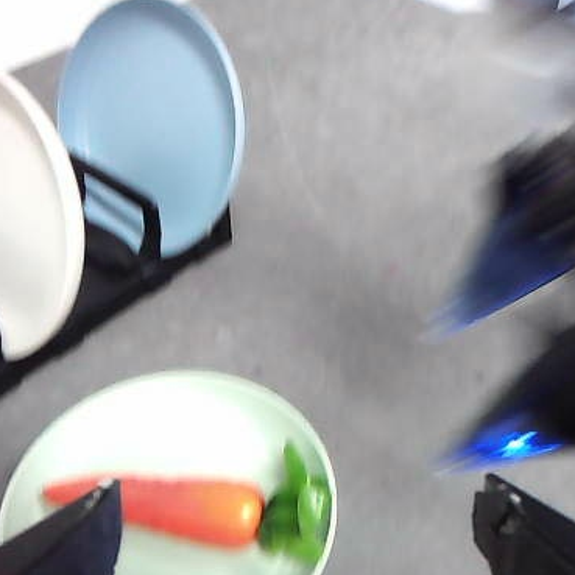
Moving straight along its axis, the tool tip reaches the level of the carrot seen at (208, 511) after 244 mm.
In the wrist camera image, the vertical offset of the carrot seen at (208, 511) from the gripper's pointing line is 160 mm down.
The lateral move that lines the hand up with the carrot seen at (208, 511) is 55 mm left.
